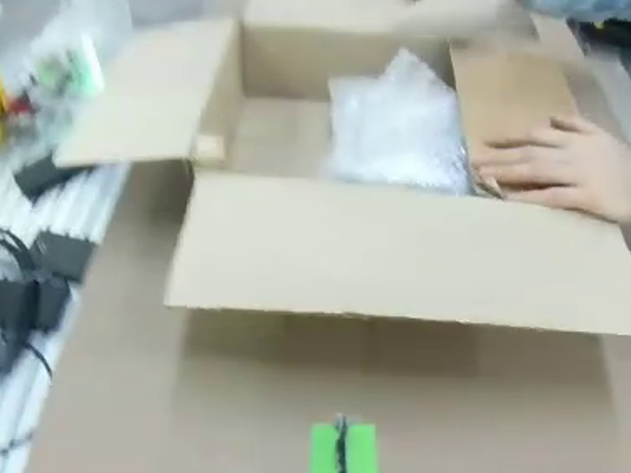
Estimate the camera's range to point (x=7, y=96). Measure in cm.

Somewhere near 89.1 cm.

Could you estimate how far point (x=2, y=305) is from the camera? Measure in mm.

671 mm or so.

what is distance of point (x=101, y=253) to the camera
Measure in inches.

Somewhere near 21.4 in.

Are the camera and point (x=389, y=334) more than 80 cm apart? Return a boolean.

False

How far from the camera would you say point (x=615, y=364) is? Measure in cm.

Approximately 44.0 cm.

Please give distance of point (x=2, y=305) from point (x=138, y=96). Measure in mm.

Close to 323 mm.

